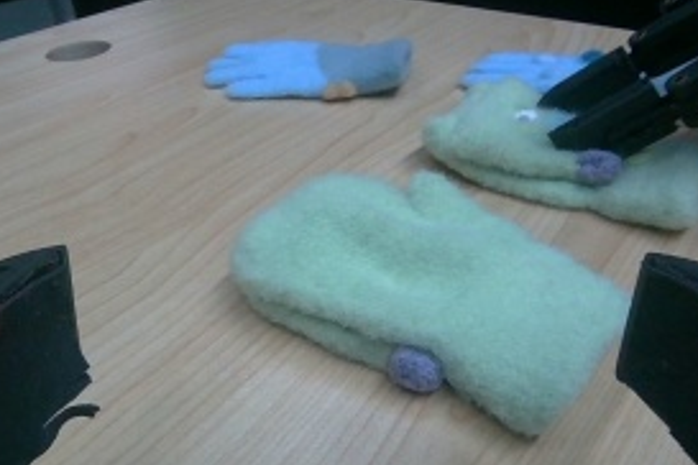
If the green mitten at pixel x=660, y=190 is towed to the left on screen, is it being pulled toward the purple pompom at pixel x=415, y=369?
yes
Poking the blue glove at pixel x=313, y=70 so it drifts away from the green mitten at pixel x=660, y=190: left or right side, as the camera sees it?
right
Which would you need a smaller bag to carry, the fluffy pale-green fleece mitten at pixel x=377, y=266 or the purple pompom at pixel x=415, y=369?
the purple pompom
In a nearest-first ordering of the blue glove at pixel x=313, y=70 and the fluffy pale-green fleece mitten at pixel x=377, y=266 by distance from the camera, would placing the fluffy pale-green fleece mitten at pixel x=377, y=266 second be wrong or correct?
wrong
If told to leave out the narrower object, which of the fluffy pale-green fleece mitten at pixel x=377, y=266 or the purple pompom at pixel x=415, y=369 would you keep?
the fluffy pale-green fleece mitten
